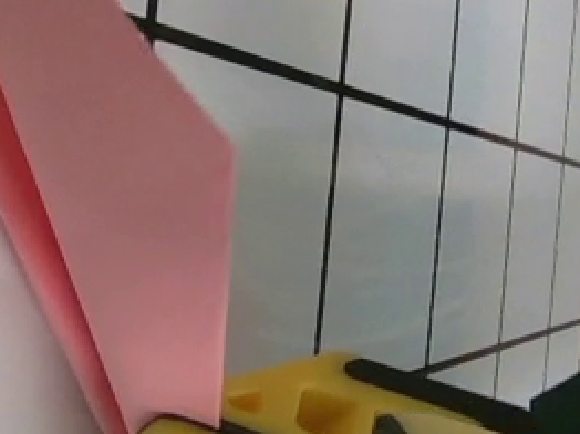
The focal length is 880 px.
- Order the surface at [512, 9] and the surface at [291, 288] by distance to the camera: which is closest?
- the surface at [291, 288]
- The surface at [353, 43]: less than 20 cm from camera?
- no
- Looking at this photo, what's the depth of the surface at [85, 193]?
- 15.4 cm
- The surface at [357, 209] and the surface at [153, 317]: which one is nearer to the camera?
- the surface at [153, 317]
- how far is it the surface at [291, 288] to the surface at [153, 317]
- 10.7 cm
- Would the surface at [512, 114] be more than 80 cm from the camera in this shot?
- no
